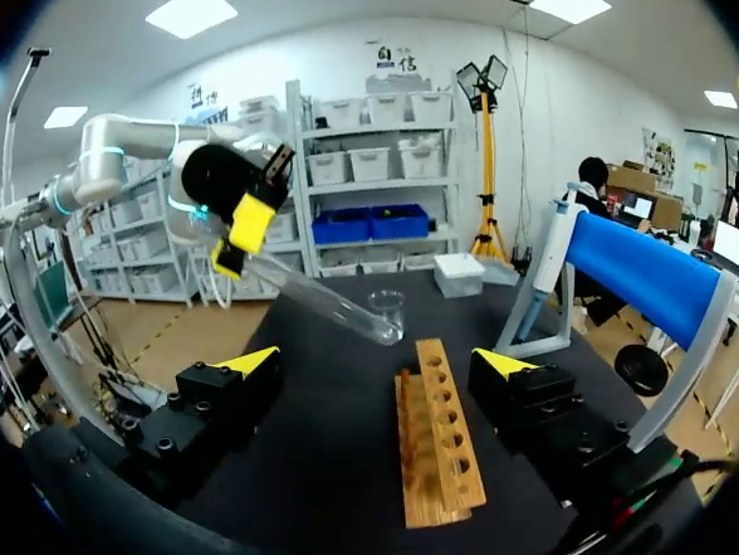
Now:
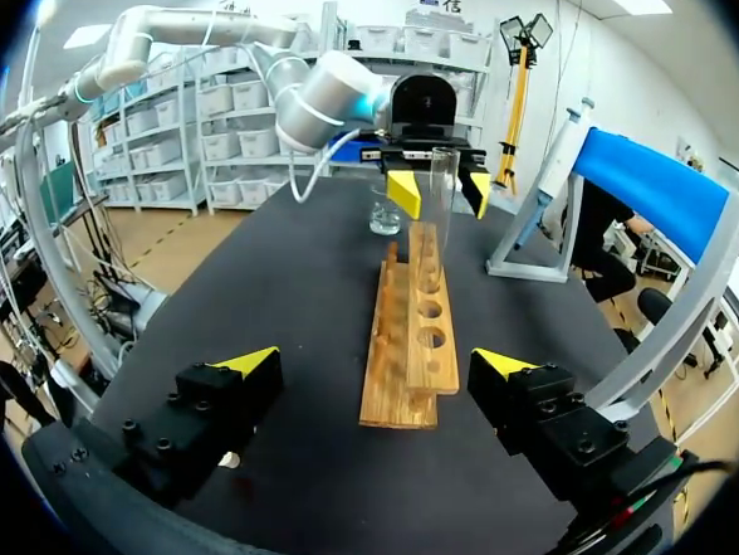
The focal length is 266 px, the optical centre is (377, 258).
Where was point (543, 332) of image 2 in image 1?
hidden
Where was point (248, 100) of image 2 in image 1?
hidden
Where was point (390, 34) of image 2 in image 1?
[354, 106]
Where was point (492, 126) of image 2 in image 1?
[467, 180]
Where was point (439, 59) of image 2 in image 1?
[405, 124]
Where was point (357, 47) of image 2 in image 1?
[324, 124]
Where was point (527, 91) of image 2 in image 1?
[494, 136]
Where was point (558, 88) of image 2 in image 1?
[522, 122]
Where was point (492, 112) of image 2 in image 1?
[464, 166]
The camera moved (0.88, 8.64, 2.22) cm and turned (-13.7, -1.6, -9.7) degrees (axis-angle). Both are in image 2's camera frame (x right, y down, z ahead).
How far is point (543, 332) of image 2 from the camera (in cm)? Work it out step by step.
Match in image 1: hidden, so can't triangulate
Depth ≈ 29.7 cm
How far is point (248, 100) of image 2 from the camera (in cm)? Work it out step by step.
Match in image 1: hidden, so can't triangulate
Depth ≈ 164.0 cm
